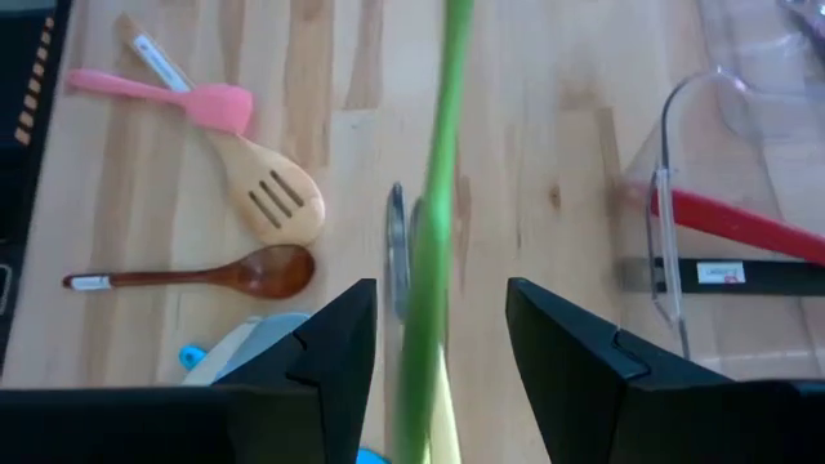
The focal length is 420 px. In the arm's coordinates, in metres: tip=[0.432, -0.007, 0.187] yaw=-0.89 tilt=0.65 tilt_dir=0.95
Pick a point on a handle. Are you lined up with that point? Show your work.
Handle: at (90, 79)
Spot straight below the gripper: (481, 325)
Gap right in the picture: about -0.347 m
Gap up in the picture: about 0.223 m
Picture right, in the arm's axes = (cos(yaw), sin(yaw)) = (cos(-0.89), sin(-0.89)) = (0.629, -0.777)
Picture up, in the arm's axes = (-sin(yaw), cos(yaw)) = (0.777, 0.629)
Move = gap right * picture right + gap up * picture up = -0.347 * (0.629, -0.777) + 0.223 * (0.777, 0.629) = (-0.045, 0.410) m
Target = tip + move = (0.432, -0.007) + (-0.045, 0.410) = (0.387, 0.403) m
Length of the move = sqrt((-0.045)^2 + 0.410^2) = 0.412 m
Lined up (within 0.02 m)? 0.412 >= 0.02, so no
